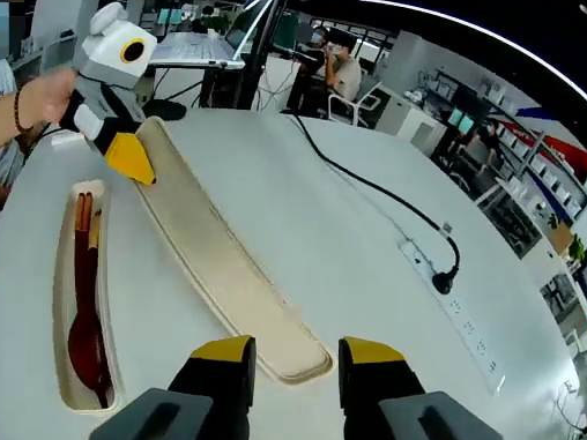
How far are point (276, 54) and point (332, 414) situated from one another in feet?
6.925

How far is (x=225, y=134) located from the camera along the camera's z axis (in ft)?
1.393

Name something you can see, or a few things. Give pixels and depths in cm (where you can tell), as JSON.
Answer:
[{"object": "red spoon", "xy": [88, 340]}, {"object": "power strip", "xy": [452, 299], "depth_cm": 30.2}, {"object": "black cable", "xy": [379, 188]}]

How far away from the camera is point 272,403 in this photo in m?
0.150

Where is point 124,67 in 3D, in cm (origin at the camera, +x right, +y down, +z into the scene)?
(-16.2, -14.8, 15.6)

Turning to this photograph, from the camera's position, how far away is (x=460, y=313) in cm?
28.6

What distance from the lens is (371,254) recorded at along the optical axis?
314 mm

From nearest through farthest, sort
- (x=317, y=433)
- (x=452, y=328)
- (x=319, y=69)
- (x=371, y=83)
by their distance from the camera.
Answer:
(x=317, y=433) < (x=452, y=328) < (x=371, y=83) < (x=319, y=69)

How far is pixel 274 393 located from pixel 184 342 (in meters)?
0.083

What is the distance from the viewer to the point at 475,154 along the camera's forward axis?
3111 mm

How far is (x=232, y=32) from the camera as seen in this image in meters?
0.521

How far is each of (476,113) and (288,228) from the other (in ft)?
12.088

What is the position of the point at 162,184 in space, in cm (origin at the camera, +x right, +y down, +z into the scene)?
(-10.3, -2.9, 17.0)

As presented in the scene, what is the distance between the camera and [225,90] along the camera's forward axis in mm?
2237

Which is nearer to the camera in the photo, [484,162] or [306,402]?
[306,402]

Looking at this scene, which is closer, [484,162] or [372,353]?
[372,353]

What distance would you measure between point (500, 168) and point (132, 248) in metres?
4.702

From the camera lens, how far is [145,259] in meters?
0.202
